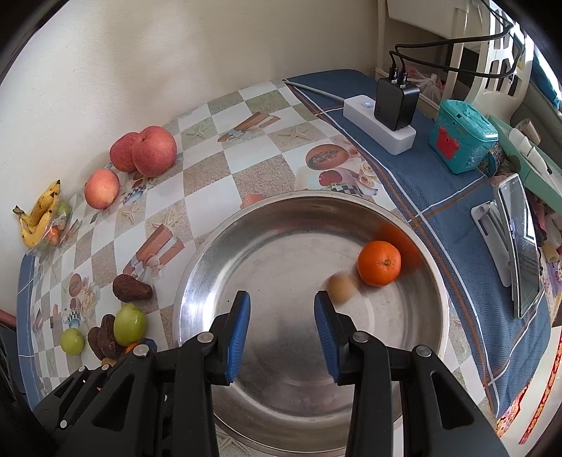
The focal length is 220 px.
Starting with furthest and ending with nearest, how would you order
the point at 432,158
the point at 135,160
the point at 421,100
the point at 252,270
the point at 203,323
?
the point at 421,100
the point at 135,160
the point at 432,158
the point at 252,270
the point at 203,323

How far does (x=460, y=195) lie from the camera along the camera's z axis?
8.08 inches

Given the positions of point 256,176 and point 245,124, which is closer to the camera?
point 256,176

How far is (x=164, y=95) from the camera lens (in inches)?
12.37

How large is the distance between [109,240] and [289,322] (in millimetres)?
289

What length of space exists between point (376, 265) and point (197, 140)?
33.1 centimetres

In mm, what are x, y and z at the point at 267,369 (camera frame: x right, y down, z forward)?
(-11, 114, 168)

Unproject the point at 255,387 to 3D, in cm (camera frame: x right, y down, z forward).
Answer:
(-2.2, 13.2, 16.2)

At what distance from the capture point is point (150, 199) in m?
0.27

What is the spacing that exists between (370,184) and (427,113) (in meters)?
0.29

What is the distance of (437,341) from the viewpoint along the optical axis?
127 millimetres

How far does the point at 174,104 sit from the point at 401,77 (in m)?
0.41

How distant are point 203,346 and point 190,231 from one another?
0.614 feet

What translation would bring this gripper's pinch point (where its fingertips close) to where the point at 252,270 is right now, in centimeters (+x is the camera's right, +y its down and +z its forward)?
(-2.8, -0.8, 7.9)

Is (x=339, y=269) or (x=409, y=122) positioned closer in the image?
(x=339, y=269)

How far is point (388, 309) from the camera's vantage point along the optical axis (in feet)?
0.57

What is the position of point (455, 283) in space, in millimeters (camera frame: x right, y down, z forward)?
(176, 42, 161)

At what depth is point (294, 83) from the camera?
341mm

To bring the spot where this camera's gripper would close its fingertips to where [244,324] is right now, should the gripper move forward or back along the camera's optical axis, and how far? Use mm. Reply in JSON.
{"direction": "back", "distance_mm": 26}

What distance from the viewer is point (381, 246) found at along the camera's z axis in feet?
0.54

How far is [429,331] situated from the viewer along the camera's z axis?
0.14 metres

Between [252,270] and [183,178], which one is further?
[183,178]

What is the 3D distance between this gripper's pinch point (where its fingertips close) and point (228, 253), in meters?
0.09

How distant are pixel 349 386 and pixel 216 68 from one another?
531mm

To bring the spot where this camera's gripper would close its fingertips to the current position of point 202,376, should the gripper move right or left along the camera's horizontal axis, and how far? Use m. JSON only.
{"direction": "left", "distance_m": 0.026}

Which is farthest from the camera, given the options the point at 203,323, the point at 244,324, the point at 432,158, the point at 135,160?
the point at 135,160

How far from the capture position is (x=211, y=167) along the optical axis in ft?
0.87
